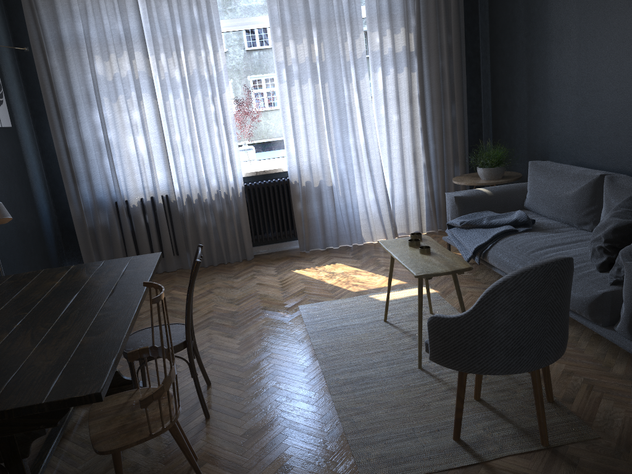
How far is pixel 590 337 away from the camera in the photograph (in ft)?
10.1

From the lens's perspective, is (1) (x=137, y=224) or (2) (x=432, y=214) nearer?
(1) (x=137, y=224)

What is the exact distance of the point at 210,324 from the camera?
390 cm

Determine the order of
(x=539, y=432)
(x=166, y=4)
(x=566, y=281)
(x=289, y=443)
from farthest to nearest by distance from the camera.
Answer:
(x=166, y=4) > (x=289, y=443) > (x=539, y=432) > (x=566, y=281)

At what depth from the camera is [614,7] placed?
11.6 ft

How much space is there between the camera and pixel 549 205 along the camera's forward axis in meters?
3.90

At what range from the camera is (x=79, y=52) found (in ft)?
15.4

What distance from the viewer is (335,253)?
526 centimetres

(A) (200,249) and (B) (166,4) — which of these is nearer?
(A) (200,249)

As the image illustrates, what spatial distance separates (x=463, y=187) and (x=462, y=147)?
16.0 inches

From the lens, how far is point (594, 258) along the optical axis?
9.72 feet

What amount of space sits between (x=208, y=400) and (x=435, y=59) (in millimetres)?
3820

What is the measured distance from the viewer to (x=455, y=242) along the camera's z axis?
4.13m

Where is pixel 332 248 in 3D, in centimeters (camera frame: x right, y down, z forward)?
(16, 3, 544)

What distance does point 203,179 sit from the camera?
5.10 meters

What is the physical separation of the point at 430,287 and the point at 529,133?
1773mm

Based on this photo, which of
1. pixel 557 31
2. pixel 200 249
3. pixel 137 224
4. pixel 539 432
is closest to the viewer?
pixel 539 432

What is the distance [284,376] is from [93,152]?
3061 millimetres

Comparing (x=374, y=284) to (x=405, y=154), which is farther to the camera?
(x=405, y=154)

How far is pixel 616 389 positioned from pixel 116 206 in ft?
13.9

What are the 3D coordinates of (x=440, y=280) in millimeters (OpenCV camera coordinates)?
(964, 268, 4223)

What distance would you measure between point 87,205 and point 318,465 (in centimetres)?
371

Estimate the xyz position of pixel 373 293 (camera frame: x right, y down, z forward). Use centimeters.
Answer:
(43, 36, 411)
